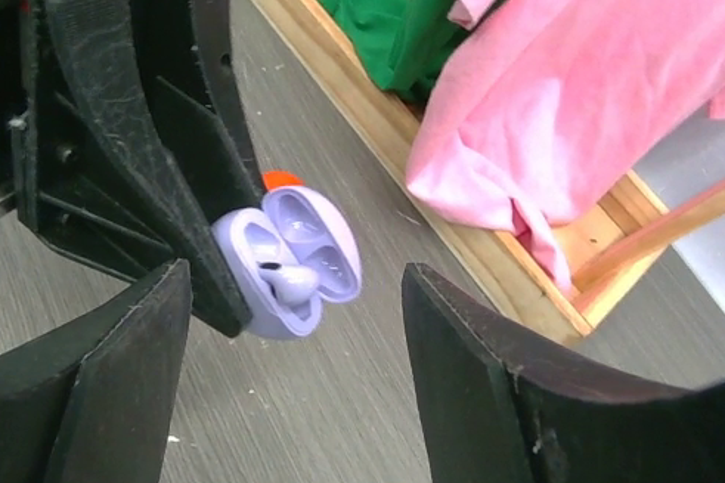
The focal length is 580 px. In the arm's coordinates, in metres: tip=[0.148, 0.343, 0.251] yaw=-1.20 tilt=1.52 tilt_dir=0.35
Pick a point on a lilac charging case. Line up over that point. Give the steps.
Lilac charging case: pixel (300, 228)
Where the gripper would land: (139, 470)
Error right in the image ~ 0.014 m
Error up in the image ~ 0.037 m
Image right, in the arm's axes = (cos(yaw), sin(yaw)) = (cos(-1.20), sin(-1.20)) = (0.362, -0.932)
Image up, in the arm's axes = (-sin(yaw), cos(yaw)) = (0.932, 0.362)
Move = error right * image right + error up * image up = 0.014 * (0.362, -0.932) + 0.037 * (0.932, 0.362) = (0.040, 0.000) m
Target = tip + move = (0.148, 0.343) + (0.040, 0.000) = (0.188, 0.343) m
Length of the move = sqrt(0.040**2 + 0.000**2) = 0.040 m
Lined up before moving (within 0.02 m)? 0.040 >= 0.02, so no
